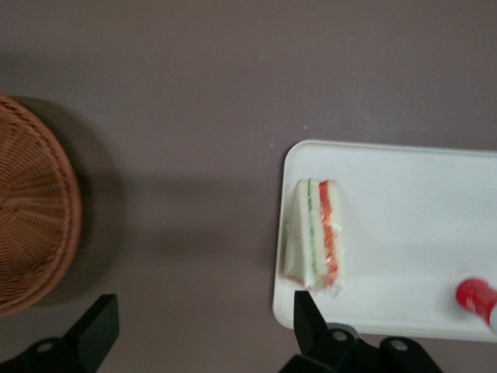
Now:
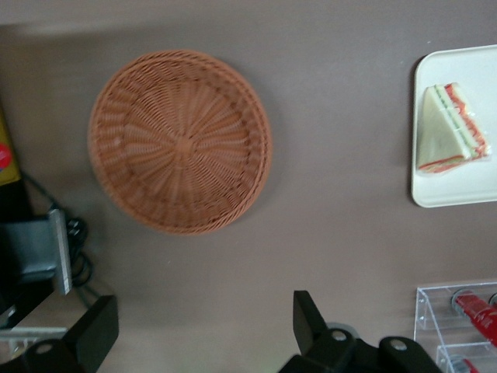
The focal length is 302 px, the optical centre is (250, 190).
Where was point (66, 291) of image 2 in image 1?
out of view
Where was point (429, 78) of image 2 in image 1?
[303, 169]
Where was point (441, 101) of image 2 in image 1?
[307, 201]
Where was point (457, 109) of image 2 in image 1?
[321, 216]
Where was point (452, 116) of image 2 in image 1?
[312, 224]
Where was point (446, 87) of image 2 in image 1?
[321, 184]
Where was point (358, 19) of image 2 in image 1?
[222, 86]
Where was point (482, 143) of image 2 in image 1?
[334, 269]
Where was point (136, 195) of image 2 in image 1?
out of view
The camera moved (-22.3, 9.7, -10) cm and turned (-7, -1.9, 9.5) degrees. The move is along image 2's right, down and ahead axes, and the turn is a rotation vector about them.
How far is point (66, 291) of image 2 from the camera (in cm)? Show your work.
In image 1: out of view, so can't triangulate
Estimated depth ≈ 52.1 cm
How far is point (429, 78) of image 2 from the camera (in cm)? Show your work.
In image 1: (303, 169)
Lens distortion: small
Without the rotation = (303, 169) rotated by (7, 1.9, -9.5) degrees = (307, 122)
Disparity in x = 307 - 429 = -122 px
Pixels from centre = 307 - 250 = 57 px
Depth = (focal length · move right - pixels from centre · move ahead) / disparity = (302 · (-22.3) - 57 · (-10)) / (-122) = (-6734.6 - (-570)) / (-122) = -6164.6 / (-122) = 50.5 cm
